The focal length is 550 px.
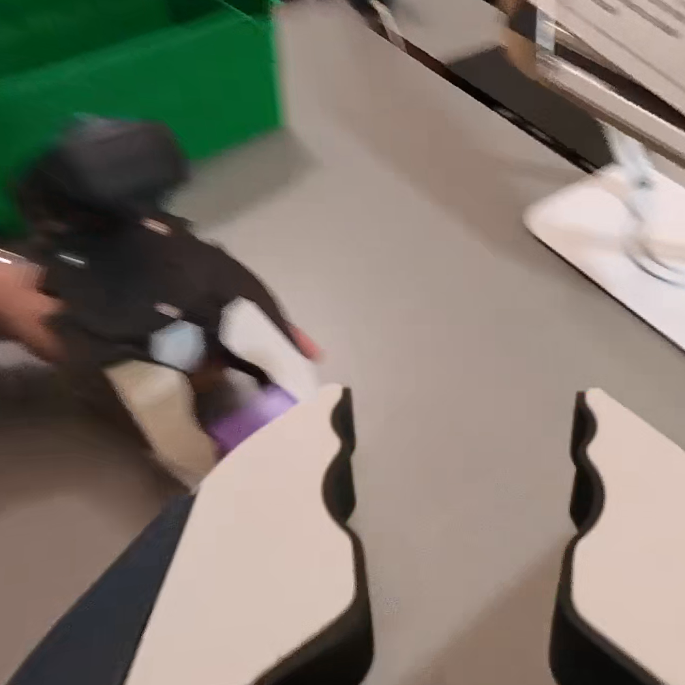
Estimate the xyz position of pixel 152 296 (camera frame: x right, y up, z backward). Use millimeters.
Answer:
(-85, 18, -295)

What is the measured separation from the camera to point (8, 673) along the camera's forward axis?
0.290 meters

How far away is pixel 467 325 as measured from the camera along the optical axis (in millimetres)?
411

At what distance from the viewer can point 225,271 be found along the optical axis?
316 mm

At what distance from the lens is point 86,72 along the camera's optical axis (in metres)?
0.466

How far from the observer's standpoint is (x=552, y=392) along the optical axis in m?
0.362

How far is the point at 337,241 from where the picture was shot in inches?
19.04

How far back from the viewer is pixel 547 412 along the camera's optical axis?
0.352 m

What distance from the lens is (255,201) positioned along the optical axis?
524mm

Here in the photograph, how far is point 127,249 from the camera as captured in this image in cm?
29.8
